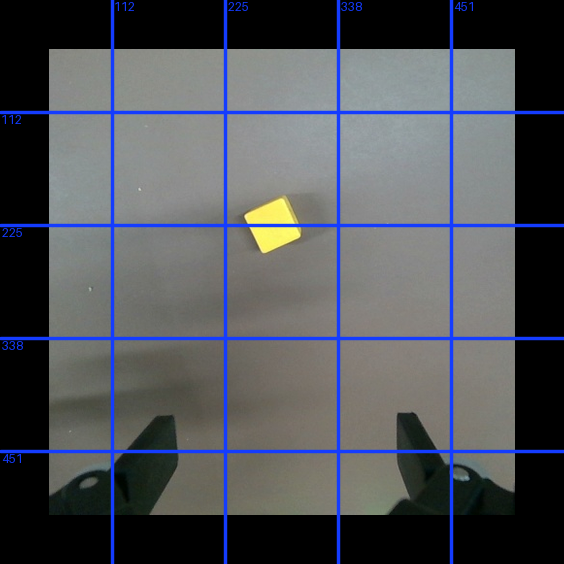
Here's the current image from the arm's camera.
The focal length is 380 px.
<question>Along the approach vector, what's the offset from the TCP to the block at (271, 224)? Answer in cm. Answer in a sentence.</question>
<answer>Ignoring sideways offset, the block at (271, 224) is ahead of the fingertips along the tool axis by 28.4 centimeters.</answer>
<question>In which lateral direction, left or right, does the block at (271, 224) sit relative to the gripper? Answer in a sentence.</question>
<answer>To line up with the block at (271, 224), the gripper must shift left.</answer>
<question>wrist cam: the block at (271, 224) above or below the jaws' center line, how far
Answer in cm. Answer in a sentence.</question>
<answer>In the gripper's frame, the block at (271, 224) sits relative to its pointing line, up or down, at 9.6 centimeters up.</answer>
